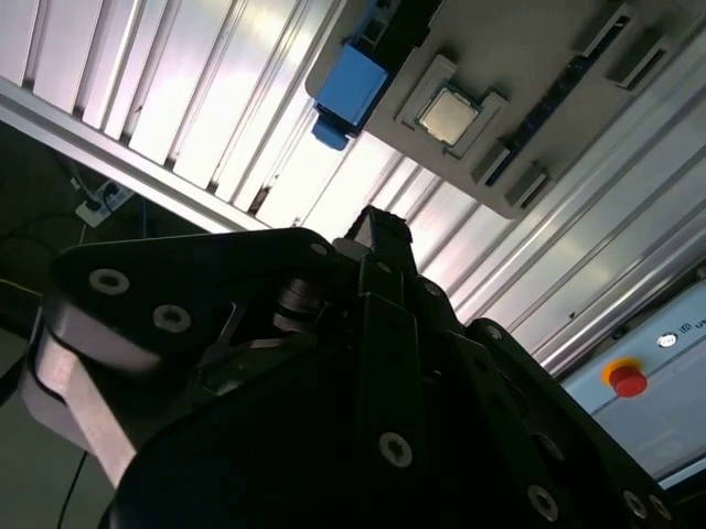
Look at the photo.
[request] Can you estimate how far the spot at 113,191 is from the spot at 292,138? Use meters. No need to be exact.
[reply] ~1.13m
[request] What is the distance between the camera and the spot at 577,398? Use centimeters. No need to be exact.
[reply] ~44cm
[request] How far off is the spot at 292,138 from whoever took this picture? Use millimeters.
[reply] ~358mm
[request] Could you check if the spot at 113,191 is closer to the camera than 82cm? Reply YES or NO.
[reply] NO
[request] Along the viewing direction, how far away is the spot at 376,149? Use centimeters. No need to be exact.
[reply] ~36cm
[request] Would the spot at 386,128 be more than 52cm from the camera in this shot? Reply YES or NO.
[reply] NO
